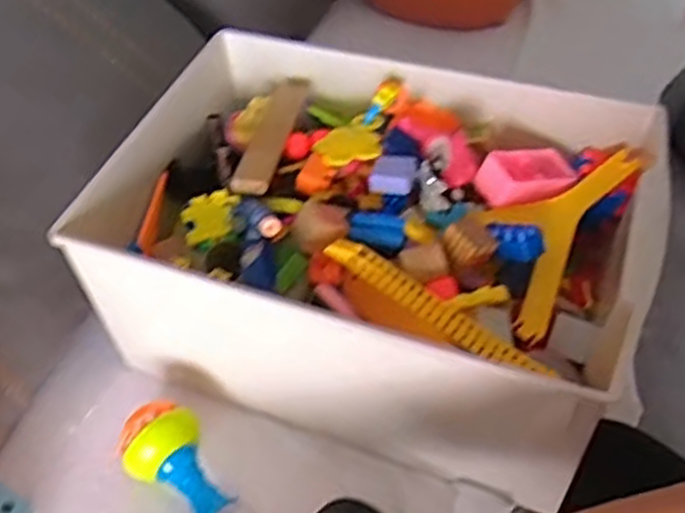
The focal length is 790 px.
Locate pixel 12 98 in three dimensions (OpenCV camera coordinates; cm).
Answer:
(-27.9, -13.3, 64.1)

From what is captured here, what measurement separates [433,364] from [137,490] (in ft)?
0.89

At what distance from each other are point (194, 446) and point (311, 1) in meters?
0.70

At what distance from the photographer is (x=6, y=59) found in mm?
654

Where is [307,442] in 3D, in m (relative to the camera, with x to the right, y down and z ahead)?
(-0.029, 0.151, 0.651)

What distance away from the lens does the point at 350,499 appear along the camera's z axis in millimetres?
606

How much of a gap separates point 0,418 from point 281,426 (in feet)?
0.73

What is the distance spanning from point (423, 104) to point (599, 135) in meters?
0.15

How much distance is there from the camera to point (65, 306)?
25.18 inches

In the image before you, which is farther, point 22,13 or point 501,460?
point 22,13

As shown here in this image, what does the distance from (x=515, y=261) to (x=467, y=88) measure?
0.18m

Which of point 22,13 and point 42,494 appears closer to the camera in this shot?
point 42,494

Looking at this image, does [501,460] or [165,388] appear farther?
[165,388]

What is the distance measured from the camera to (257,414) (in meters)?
0.66

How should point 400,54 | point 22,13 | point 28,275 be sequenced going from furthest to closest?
point 400,54
point 22,13
point 28,275

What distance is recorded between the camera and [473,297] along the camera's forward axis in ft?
1.89

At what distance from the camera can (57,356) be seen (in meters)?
0.64

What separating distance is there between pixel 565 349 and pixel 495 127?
21.3 cm

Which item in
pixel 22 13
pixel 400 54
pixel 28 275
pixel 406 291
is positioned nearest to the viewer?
pixel 406 291

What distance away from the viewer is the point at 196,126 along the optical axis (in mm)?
703

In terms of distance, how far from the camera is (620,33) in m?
1.14

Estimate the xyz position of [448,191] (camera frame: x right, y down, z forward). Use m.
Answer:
(0.084, -0.052, 0.637)

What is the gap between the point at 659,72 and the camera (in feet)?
3.79
